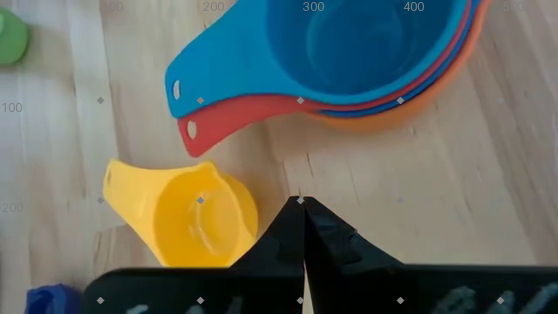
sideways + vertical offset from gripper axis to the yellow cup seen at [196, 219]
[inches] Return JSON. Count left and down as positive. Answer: {"left_in": 2.5, "down_in": 1.9}
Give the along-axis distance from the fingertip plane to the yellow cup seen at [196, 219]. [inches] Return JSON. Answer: {"answer_in": 2.7}
